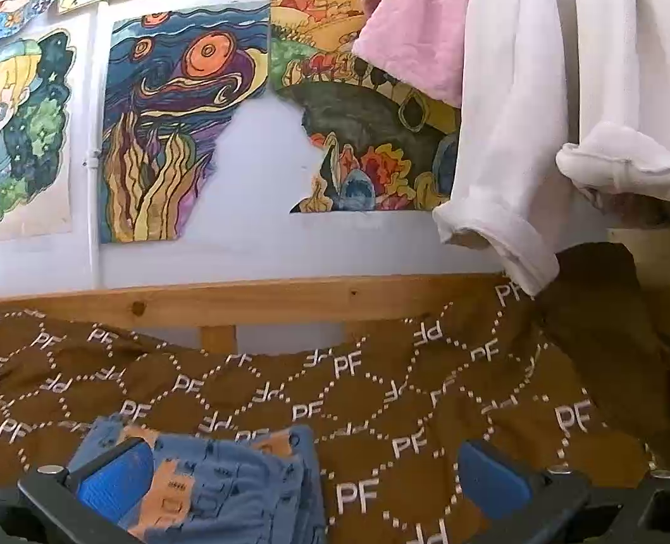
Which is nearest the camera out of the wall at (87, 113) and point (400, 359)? Should be point (400, 359).
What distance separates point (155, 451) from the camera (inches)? I'd estimate 13.4 inches.
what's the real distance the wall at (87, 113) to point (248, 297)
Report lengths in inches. Straight line: 15.4 inches.
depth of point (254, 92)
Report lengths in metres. Its depth is about 0.635 metres.
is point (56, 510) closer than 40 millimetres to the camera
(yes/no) No
